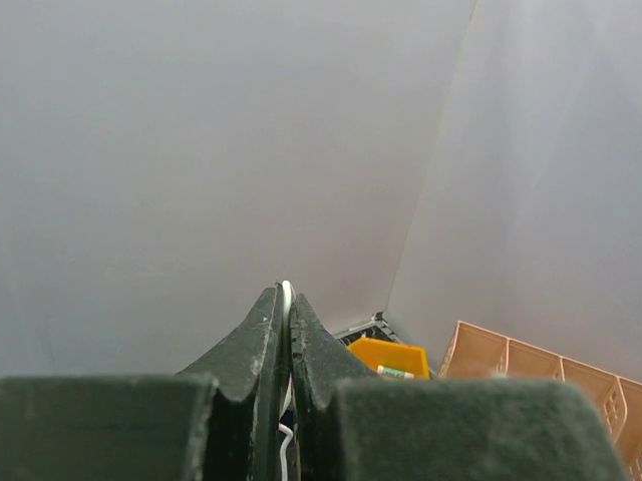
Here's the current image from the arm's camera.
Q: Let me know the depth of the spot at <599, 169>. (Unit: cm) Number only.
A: 71
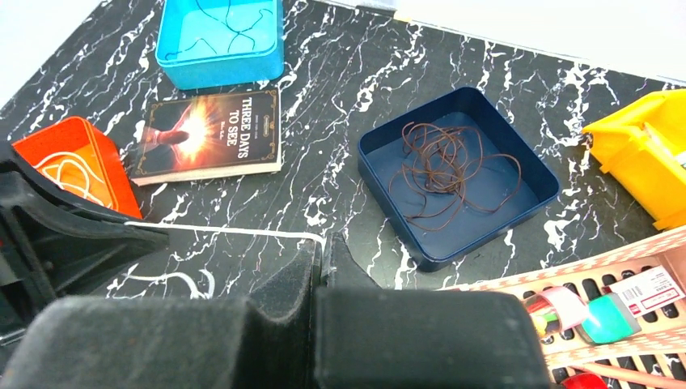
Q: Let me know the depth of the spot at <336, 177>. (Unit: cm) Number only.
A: 49
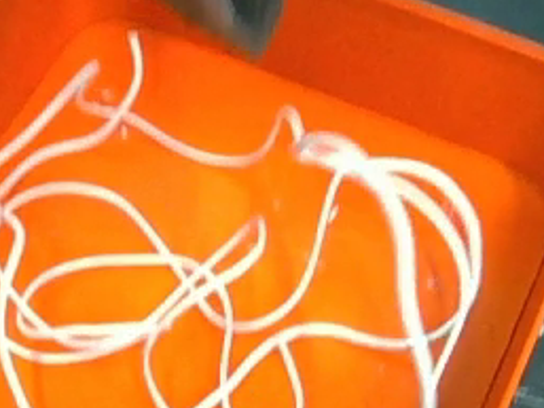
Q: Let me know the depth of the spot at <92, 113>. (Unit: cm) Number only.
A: 33
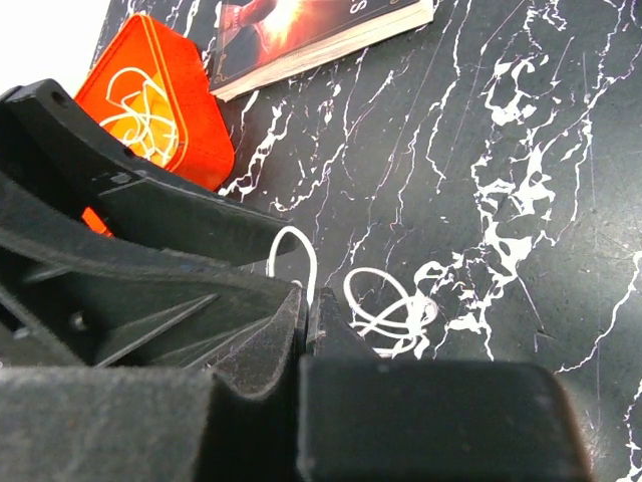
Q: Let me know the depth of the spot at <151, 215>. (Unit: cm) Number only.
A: 19
